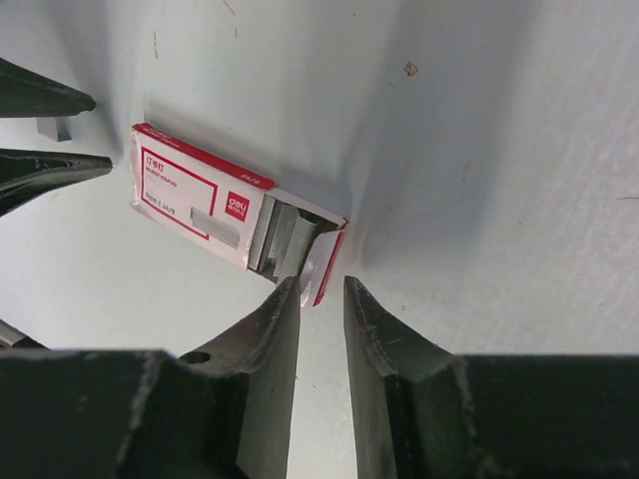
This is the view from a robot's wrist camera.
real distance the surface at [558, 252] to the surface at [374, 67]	0.078m
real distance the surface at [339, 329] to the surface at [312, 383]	0.036m
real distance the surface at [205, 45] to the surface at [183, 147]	0.038m
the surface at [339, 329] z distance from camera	0.159m
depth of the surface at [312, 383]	0.177m
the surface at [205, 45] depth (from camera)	0.139m
